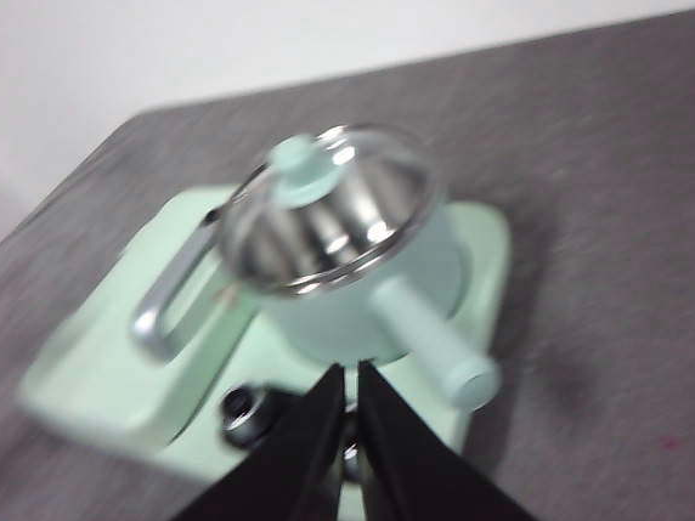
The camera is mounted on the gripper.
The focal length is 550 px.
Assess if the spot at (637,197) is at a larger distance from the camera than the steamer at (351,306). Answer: Yes
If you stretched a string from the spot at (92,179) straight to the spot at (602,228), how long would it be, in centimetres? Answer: Approx. 79.5 cm
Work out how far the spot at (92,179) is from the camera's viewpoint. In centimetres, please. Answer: Approx. 91.5 cm
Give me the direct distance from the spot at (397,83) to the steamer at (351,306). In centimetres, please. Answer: Approx. 51.1 cm
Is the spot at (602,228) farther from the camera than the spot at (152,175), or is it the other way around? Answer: The spot at (152,175)
